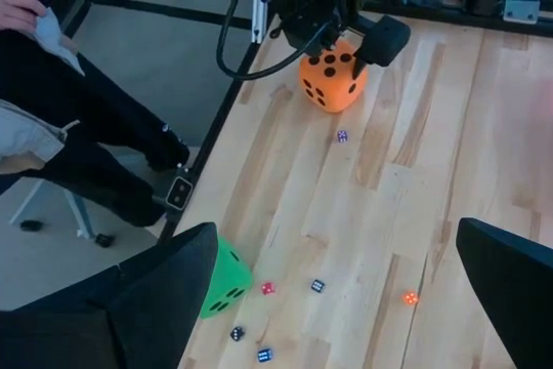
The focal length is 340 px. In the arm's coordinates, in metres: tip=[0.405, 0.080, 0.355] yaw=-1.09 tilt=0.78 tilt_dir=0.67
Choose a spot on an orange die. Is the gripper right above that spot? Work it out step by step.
Orange die: pixel (332, 90)
Going straight down, the gripper lands at: (370, 302)
Gap right in the picture: about -0.036 m
Gap up in the picture: about 0.284 m
Picture right, in the arm's axes = (cos(yaw), sin(yaw)) = (cos(-1.09), sin(-1.09)) = (0.462, -0.887)
Picture up, in the arm's axes = (-sin(yaw), cos(yaw)) = (0.887, 0.462)
Move = gap right * picture right + gap up * picture up = -0.036 * (0.462, -0.887) + 0.284 * (0.887, 0.462) = (0.235, 0.163) m
Goal = tip + move = (0.405, 0.080) + (0.235, 0.163) = (0.640, 0.243) m
Distance to move = sqrt(0.235^2 + 0.163^2) = 0.286 m
Lined up (within 0.02 m)? 0.286 >= 0.02, so no
